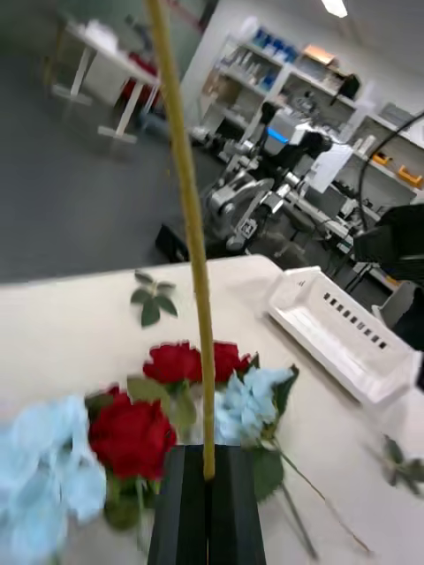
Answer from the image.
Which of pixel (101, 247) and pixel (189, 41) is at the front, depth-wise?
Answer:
Pixel (101, 247)
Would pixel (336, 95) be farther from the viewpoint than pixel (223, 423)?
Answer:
Yes
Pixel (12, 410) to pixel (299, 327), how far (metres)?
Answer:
0.62m
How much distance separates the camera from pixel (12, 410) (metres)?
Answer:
0.37m
